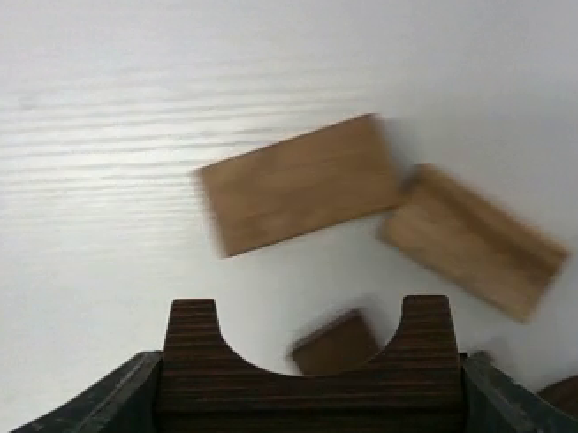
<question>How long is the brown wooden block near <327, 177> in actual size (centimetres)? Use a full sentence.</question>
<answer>The true length of the brown wooden block near <327, 177>, not its pixel size, is 5.8 cm.</answer>
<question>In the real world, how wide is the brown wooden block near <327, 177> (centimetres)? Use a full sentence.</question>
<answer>In reality, the brown wooden block near <327, 177> is 2.9 cm wide.</answer>
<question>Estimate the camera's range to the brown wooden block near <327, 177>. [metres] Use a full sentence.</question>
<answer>From the lens, the brown wooden block near <327, 177> is about 0.216 m away.</answer>
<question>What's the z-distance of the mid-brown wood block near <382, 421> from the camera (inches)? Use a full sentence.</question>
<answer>The mid-brown wood block near <382, 421> appears at a camera distance of 5.2 in.</answer>
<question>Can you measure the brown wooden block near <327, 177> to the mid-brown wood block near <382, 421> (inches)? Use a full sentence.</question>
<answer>The vector from the brown wooden block near <327, 177> to the mid-brown wood block near <382, 421> has a length of 4.0 in.</answer>
